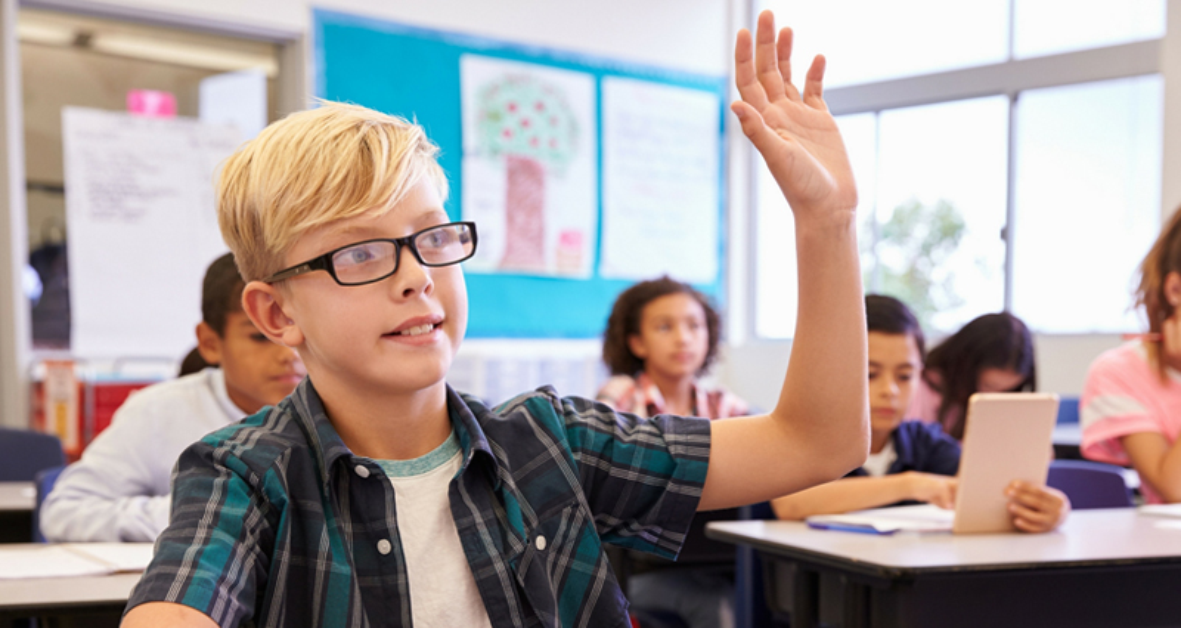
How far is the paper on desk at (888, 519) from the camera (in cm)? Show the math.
Endpoints: (807, 523), (953, 517)
Physical size ≈ 28.5 cm
Size in the image = √((953 − 807)² + (523 − 517)²) = 146 px
Focal length ≈ 1030 px
Distance = focal length × physical size ÷ size in the image = 1030 × 28.5 ÷ 146 = 201.1 cm
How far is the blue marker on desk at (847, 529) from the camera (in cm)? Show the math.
Endpoints: (806, 523), (900, 531)
Physical size ≈ 17.7 cm
Size in the image = √((900 − 806)² + (531 − 523)²) = 94 px
Distance = focal length × physical size ÷ size in the image = 1030 × 17.7 ÷ 94 = 193.9 cm
